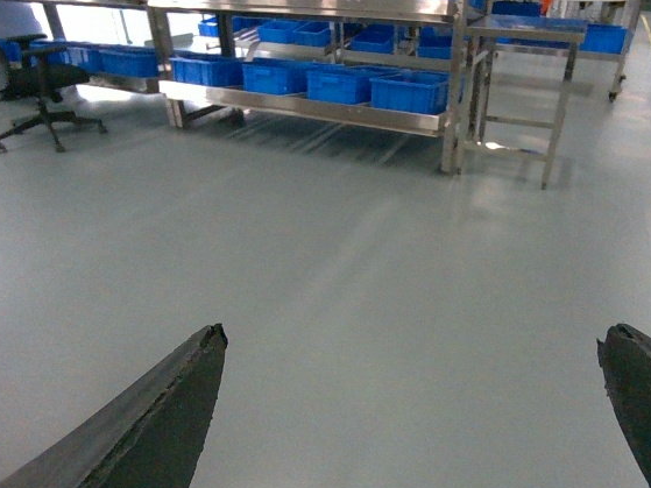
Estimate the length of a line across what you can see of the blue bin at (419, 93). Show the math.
Real size ≈ 39.4 cm
Edges: (372, 93), (447, 93)
Size in the image = 447 - 372 = 75 px
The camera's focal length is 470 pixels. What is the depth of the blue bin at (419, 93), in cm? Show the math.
Distance from the camera = focal length × real size / size in the image = 470 × 39.4 / 75 = 246.9 cm
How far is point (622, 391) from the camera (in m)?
0.091
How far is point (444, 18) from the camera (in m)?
2.143
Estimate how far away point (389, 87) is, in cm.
239.1
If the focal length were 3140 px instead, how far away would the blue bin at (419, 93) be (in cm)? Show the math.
Distance from the camera = focal length × real size / size in the image = 3140 × 39.4 / 75 = 1649.5 cm
